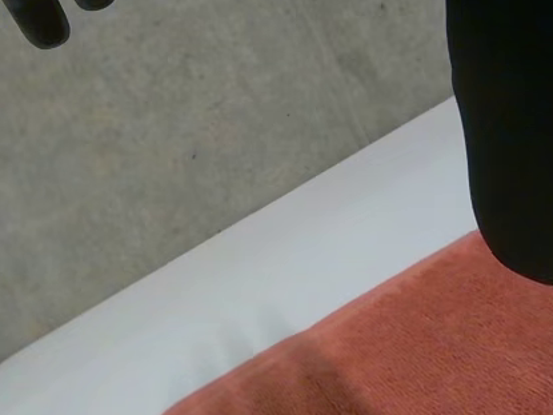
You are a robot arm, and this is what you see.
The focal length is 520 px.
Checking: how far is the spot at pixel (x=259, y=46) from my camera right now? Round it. 64 centimeters.
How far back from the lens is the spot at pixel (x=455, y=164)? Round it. 50 centimeters.
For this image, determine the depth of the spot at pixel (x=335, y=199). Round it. 57 centimeters.
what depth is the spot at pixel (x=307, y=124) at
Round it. 67 centimeters.
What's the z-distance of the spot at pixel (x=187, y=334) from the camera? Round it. 45 centimeters.
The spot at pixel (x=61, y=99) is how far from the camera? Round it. 59 centimeters.
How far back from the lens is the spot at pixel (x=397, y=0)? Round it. 68 centimeters.
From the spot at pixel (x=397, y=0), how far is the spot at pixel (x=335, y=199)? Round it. 30 centimeters.
